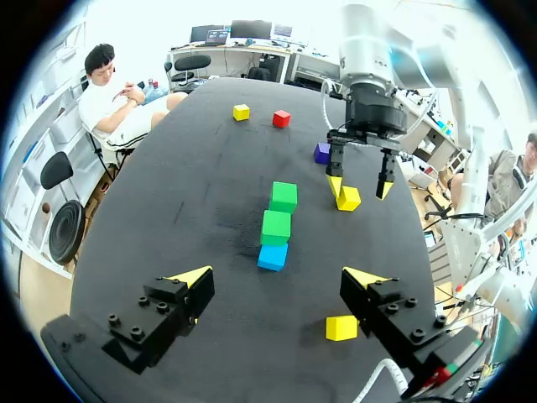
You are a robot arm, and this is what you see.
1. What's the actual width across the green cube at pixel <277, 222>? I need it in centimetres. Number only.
3.1
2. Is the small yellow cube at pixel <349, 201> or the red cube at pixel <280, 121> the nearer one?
small yellow cube
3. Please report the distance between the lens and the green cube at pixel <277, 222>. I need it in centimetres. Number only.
19.4
